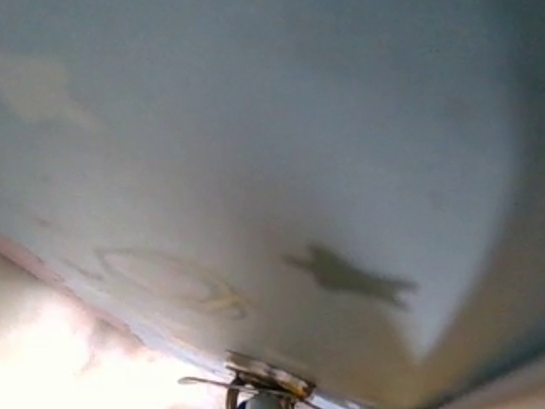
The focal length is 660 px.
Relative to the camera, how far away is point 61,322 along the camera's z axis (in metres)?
0.126

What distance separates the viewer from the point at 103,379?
15.6cm

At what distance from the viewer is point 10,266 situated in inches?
4.06

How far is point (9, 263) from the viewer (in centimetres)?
10.2

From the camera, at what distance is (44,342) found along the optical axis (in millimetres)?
122

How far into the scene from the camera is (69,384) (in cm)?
13.9

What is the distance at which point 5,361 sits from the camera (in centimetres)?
11.1
